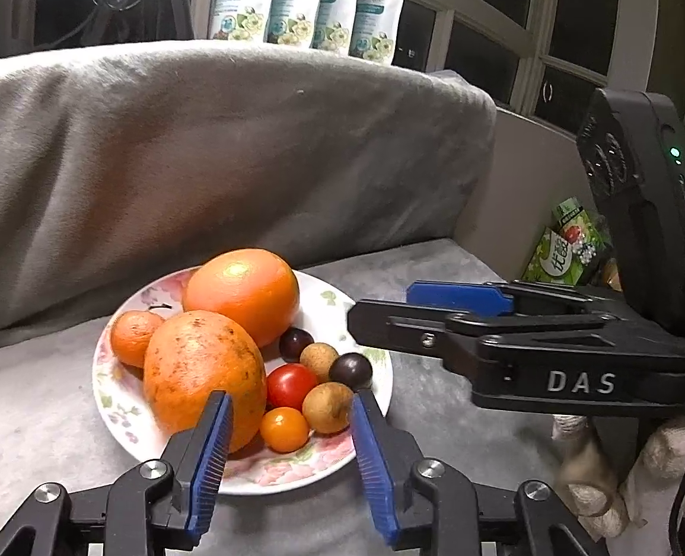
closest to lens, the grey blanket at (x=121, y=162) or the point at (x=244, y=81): the grey blanket at (x=121, y=162)
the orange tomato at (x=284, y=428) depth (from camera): 17 centimetres
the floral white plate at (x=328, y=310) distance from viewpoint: 26 centimetres
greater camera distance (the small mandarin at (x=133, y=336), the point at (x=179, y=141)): the point at (x=179, y=141)
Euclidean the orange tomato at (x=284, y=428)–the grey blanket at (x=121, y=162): 19 centimetres
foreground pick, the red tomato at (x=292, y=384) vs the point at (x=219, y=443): the point at (x=219, y=443)
